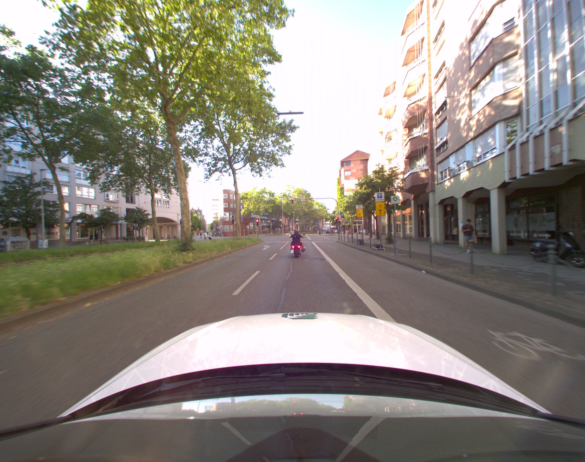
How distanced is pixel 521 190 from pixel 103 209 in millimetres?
52373

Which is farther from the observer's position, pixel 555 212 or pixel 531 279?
pixel 555 212

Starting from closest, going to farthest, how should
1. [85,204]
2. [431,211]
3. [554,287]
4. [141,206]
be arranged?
[554,287], [431,211], [85,204], [141,206]

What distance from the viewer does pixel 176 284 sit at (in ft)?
20.8

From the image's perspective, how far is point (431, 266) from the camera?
8.06 m

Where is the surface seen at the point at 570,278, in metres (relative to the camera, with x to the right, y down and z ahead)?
(6.93, 1.23, 5.54)

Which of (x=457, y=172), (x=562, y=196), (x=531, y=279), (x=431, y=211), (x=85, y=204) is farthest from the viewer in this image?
(x=85, y=204)

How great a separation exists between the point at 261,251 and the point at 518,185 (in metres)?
14.5

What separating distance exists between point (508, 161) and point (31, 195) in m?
43.0

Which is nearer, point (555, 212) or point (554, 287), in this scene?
point (554, 287)

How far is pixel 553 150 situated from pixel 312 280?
9.34 meters

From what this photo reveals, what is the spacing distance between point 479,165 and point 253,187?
6744 centimetres

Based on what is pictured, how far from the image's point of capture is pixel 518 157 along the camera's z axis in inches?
350

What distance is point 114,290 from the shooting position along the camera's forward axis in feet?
18.0

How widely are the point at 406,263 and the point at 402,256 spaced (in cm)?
189

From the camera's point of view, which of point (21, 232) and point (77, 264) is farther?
point (21, 232)

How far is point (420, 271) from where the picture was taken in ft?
25.8

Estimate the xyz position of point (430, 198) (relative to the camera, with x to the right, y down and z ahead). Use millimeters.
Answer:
(10941, -2530, 17811)

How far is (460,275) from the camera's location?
640cm

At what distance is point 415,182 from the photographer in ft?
61.5

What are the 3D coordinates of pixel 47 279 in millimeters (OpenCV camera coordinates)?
(-5744, 1128, 5045)

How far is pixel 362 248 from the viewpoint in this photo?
16.2m

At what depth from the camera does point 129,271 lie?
6666 mm
